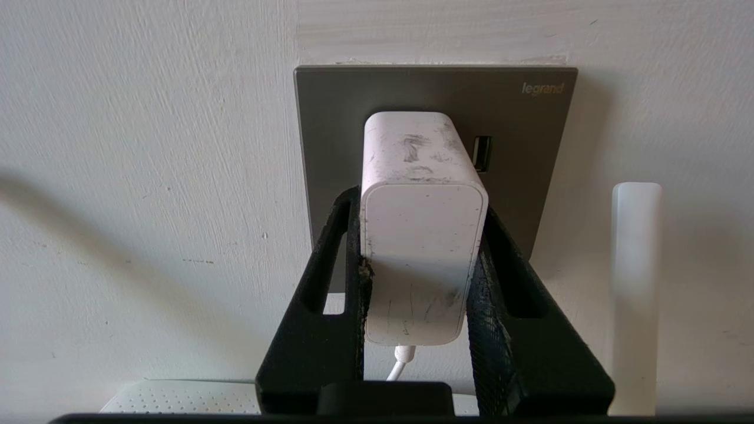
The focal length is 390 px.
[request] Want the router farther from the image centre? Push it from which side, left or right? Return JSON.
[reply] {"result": "right"}
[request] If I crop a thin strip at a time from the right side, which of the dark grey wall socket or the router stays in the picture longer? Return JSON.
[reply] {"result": "the router"}
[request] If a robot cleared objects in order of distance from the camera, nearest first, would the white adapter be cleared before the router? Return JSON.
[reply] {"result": "yes"}
